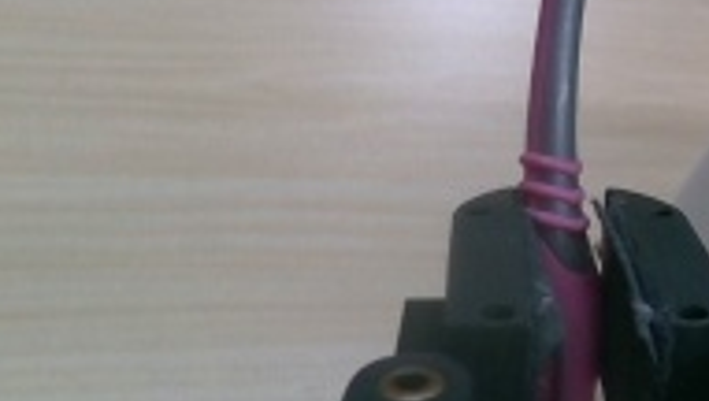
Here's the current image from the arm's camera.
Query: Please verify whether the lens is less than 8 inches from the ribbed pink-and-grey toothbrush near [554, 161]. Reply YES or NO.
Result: YES
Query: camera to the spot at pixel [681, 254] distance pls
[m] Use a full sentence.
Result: From the viewpoint of this photo, the spot at pixel [681, 254] is 0.086 metres away.
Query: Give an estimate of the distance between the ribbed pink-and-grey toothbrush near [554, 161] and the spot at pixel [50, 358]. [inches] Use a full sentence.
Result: Taking depth into account, the ribbed pink-and-grey toothbrush near [554, 161] and the spot at pixel [50, 358] are 7.2 inches apart.
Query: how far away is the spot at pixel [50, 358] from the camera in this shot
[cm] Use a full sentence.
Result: The camera sees the spot at pixel [50, 358] at a depth of 23.8 centimetres.
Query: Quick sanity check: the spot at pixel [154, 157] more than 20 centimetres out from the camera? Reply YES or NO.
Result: YES
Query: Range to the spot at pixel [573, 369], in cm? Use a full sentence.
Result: The spot at pixel [573, 369] is at a depth of 9.5 centimetres.
